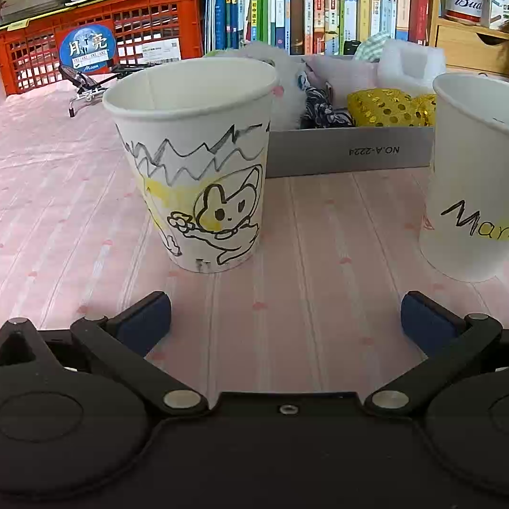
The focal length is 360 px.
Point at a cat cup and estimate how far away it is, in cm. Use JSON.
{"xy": [196, 168], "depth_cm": 13.1}
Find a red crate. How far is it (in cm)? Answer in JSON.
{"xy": [110, 40], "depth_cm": 44.8}
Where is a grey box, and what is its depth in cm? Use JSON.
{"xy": [348, 152], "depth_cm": 23.0}
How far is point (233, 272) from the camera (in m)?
0.17
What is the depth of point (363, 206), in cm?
21.4
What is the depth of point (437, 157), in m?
0.15
